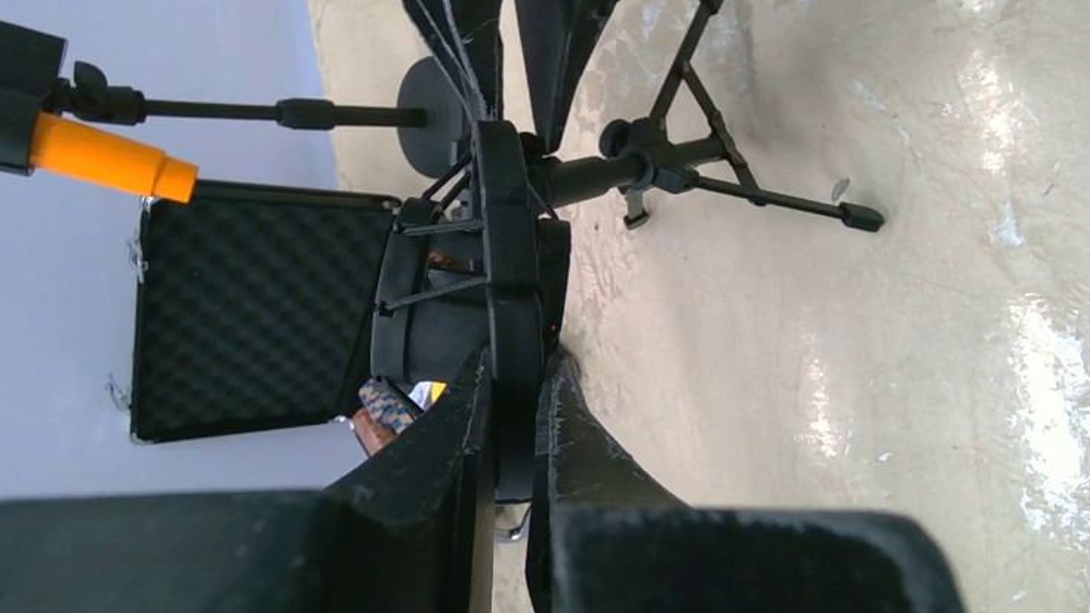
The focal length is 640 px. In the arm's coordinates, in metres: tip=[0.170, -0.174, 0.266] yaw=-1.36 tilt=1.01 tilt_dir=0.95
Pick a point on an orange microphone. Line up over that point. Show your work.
Orange microphone: pixel (80, 153)
Where the gripper would land: (902, 256)
Gap right in the image ≈ -0.348 m
Gap up in the image ≈ 0.049 m
Image right, in the arm's axes = (cos(yaw), sin(yaw)) = (cos(-1.36), sin(-1.36)) = (0.209, -0.978)
Image up, in the arm's axes = (-sin(yaw), cos(yaw)) = (0.978, 0.209)
Move = gap right × image right + gap up × image up = -0.348 × (0.209, -0.978) + 0.049 × (0.978, 0.209) = (-0.025, 0.351) m
Goal = tip + move = (0.170, -0.174) + (-0.025, 0.351) = (0.145, 0.177) m
Distance to move = √((-0.025)² + 0.351²) = 0.352 m
Already lined up (within 0.02 m)? 0.352 ≥ 0.02, so no
